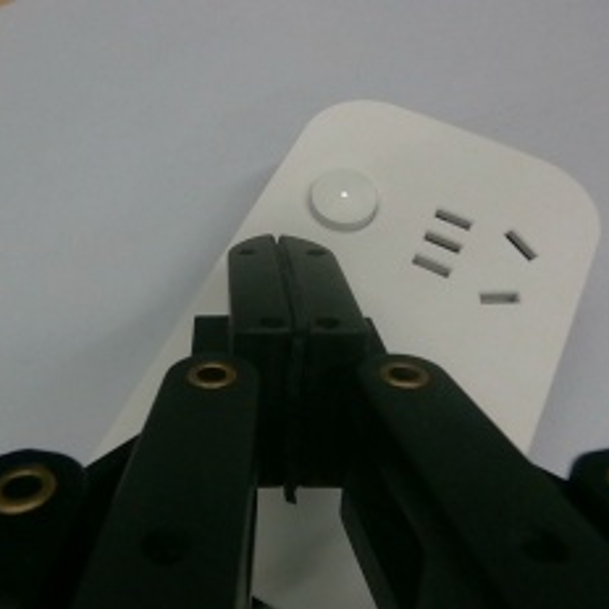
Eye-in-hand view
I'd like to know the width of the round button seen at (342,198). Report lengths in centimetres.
1.4 cm.
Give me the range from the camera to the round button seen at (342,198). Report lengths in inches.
4.9 in.
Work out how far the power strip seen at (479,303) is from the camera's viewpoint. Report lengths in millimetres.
113 mm.
